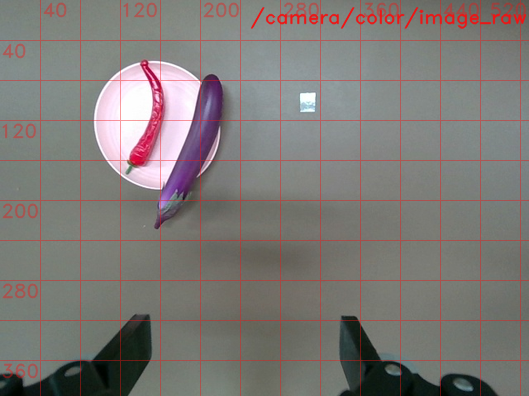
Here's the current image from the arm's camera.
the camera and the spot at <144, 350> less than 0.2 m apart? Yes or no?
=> Yes.
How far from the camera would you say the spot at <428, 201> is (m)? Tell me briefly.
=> Its depth is about 0.552 m.
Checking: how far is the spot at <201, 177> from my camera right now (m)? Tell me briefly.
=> 0.547 m from the camera.
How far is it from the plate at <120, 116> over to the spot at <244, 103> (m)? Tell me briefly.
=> The distance is about 0.204 m.
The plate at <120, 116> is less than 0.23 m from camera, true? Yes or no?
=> No.
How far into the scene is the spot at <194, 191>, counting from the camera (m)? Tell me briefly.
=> Approximately 0.552 m.
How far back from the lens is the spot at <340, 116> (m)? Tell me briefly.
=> It's about 0.526 m away.
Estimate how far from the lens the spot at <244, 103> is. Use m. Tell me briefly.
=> Close to 0.524 m.
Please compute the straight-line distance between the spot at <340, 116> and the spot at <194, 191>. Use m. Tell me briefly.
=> Roughly 0.275 m.
